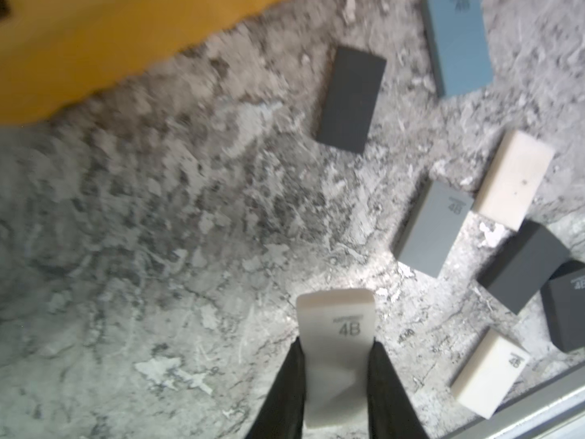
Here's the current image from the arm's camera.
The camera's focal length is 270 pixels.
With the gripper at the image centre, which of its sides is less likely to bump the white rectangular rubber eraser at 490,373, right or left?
left
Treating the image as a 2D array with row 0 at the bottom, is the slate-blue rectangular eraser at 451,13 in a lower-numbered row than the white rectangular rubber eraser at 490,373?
no
